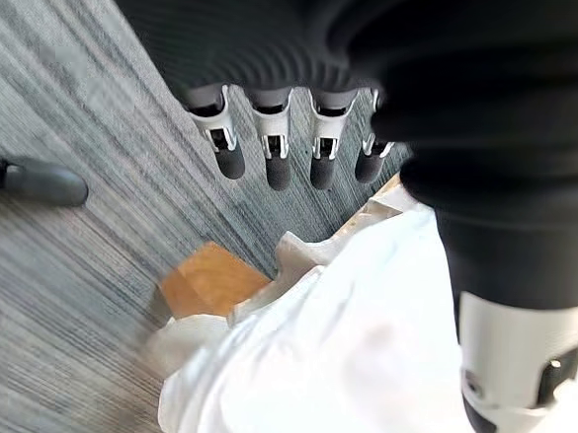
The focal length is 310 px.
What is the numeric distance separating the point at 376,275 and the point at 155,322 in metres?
0.52

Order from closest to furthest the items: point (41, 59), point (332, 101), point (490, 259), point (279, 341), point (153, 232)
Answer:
point (490, 259) < point (332, 101) < point (279, 341) < point (41, 59) < point (153, 232)

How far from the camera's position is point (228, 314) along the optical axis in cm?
43.1

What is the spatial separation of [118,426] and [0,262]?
403 mm

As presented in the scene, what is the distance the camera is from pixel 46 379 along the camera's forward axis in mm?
552

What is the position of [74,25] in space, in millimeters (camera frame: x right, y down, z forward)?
(-311, -278, 480)

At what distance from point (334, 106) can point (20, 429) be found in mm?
785

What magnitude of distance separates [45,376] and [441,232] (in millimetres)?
731

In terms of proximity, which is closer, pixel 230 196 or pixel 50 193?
pixel 50 193

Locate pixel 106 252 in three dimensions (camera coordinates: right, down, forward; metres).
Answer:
(-0.323, 0.066, 0.558)

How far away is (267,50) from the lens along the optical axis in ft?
0.23

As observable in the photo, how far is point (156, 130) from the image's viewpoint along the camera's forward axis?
1.823 ft

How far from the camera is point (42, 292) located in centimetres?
52.6

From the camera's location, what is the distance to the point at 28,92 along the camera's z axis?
0.47 meters

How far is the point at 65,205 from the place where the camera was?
0.50m

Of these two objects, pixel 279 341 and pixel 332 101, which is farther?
pixel 279 341

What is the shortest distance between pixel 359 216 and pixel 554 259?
40.0 cm

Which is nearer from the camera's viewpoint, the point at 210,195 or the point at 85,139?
the point at 85,139

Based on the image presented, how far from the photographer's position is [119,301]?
58.3cm

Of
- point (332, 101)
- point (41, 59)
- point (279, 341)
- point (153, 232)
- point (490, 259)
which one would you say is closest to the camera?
point (490, 259)

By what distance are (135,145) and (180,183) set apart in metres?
0.09

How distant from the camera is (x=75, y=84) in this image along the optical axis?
49.4 centimetres

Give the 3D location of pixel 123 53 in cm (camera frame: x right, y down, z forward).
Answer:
(-25.7, -25.3, 51.3)
